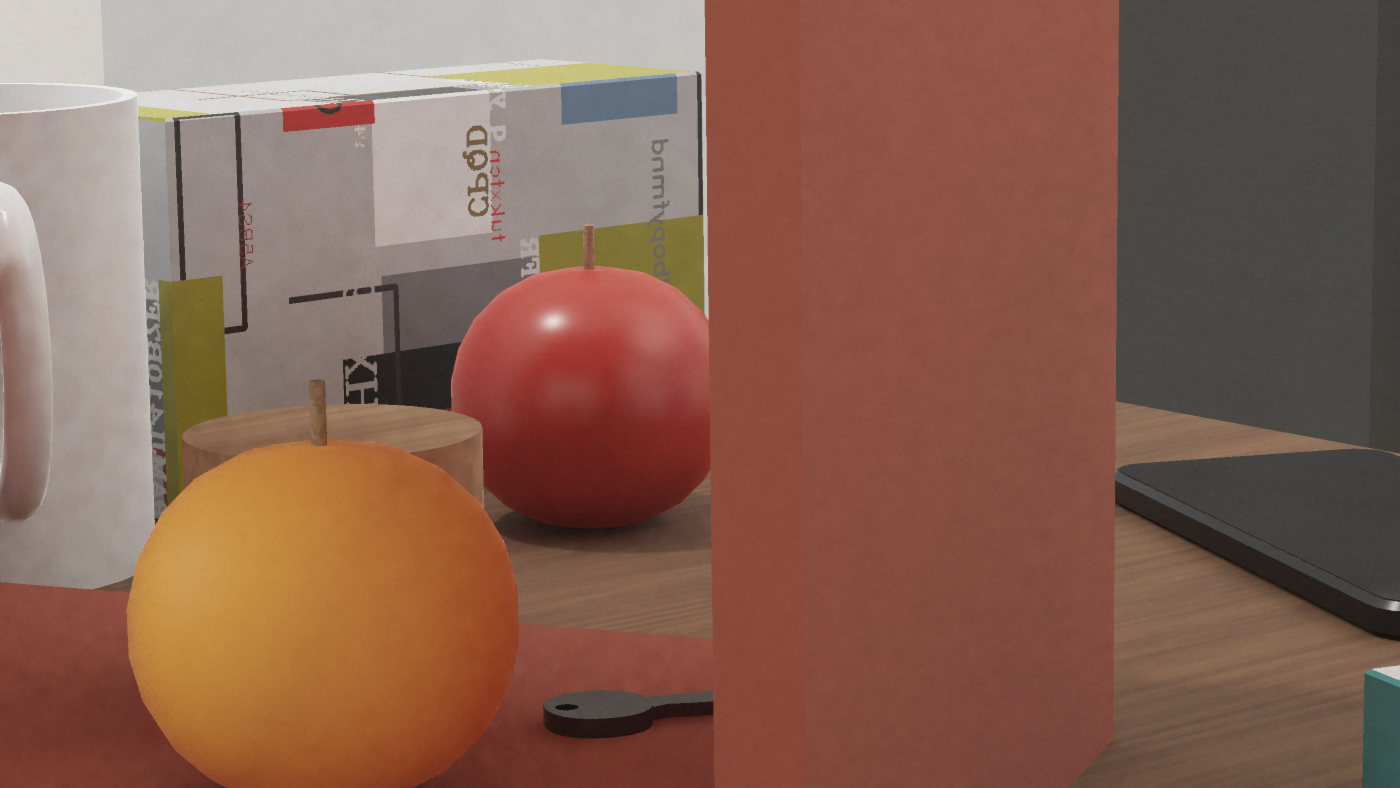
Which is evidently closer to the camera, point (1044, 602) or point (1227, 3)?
point (1044, 602)

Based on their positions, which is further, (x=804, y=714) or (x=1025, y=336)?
(x=1025, y=336)

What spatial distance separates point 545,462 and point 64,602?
134 mm

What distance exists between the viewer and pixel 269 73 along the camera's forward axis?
12.379 feet

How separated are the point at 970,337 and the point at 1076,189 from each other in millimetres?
65

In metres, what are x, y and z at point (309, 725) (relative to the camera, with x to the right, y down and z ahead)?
(-0.059, 0.050, 0.519)

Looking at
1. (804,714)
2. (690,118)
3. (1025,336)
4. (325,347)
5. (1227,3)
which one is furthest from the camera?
(1227,3)

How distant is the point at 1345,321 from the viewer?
2.445 m

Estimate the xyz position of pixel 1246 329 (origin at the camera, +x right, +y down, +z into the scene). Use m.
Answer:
(0.398, -0.047, 2.521)

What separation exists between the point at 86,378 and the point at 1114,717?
242 mm

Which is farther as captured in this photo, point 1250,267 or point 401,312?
point 1250,267

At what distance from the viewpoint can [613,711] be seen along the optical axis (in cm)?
58.5

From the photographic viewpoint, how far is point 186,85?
3.684 meters

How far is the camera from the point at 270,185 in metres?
0.818

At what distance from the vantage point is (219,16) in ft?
12.170

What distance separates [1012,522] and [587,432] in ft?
0.771

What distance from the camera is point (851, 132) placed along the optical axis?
465 millimetres

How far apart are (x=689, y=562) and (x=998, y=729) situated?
0.226m

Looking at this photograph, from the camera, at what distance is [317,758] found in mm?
523

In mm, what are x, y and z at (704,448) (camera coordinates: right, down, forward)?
(1, 12, 791)

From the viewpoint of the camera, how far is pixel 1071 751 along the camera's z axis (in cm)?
59.6

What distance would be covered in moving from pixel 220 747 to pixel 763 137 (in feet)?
0.466

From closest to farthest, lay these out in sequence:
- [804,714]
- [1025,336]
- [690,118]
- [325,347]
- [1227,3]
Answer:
[804,714], [1025,336], [325,347], [690,118], [1227,3]
